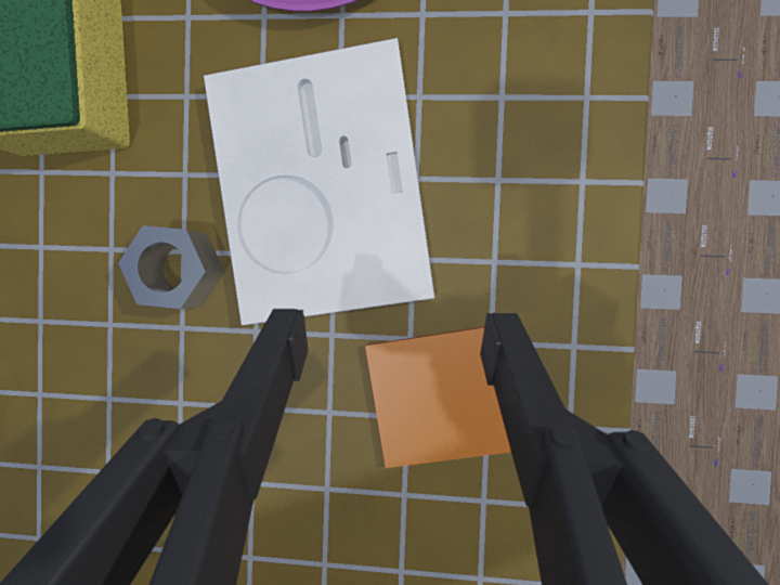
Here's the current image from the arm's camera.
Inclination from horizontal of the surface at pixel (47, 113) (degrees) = 0
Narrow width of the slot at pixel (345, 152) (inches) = 0.2
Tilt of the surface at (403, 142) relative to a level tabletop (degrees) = 0
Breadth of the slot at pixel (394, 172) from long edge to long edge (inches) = 0.2
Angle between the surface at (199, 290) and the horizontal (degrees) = 89
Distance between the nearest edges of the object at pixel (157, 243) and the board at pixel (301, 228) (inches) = 0.3
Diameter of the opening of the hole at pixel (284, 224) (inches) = 1.9
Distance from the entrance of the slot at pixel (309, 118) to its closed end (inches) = 0.2
